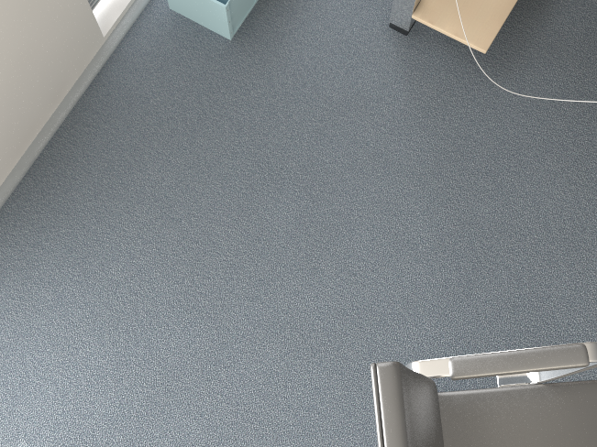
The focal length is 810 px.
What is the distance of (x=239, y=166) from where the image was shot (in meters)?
2.62

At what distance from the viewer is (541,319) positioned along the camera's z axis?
2.45 metres

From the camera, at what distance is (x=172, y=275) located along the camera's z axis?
2.50 meters

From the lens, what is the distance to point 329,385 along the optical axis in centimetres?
239

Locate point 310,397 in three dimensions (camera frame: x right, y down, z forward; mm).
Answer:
(35, 516, 2383)

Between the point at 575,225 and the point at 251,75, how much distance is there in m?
1.14

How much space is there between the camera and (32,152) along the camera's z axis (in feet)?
8.57

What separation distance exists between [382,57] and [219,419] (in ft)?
4.25

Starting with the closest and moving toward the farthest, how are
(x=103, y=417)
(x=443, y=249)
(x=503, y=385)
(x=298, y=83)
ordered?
(x=503, y=385), (x=103, y=417), (x=443, y=249), (x=298, y=83)

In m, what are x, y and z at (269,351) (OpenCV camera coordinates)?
(-0.09, 0.38, 2.43)

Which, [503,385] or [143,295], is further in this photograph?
[143,295]

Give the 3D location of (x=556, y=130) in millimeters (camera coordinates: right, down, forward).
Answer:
(825, -297, 2646)

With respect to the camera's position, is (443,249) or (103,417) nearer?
(103,417)

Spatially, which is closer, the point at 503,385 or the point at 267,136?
the point at 503,385

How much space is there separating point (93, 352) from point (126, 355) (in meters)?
0.10

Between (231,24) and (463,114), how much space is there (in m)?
0.81

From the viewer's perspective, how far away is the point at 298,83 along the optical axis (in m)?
2.71

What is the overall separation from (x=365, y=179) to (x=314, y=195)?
0.57 ft

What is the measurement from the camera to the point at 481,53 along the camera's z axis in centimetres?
274

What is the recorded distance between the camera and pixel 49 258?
252 centimetres

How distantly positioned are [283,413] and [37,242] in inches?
37.1

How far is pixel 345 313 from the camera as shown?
8.07 feet

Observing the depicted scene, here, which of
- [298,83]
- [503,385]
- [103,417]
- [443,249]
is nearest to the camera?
[503,385]
